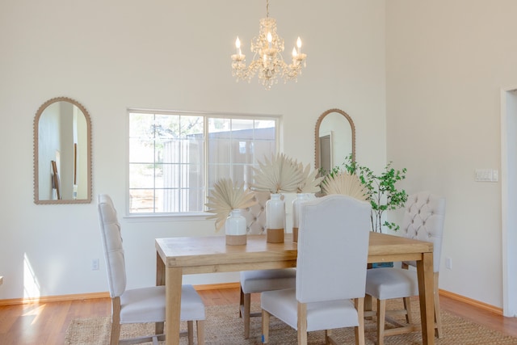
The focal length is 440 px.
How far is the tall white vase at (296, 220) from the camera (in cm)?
281.8
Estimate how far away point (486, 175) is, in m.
3.902
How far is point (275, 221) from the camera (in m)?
2.828
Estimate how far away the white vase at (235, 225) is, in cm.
277.3
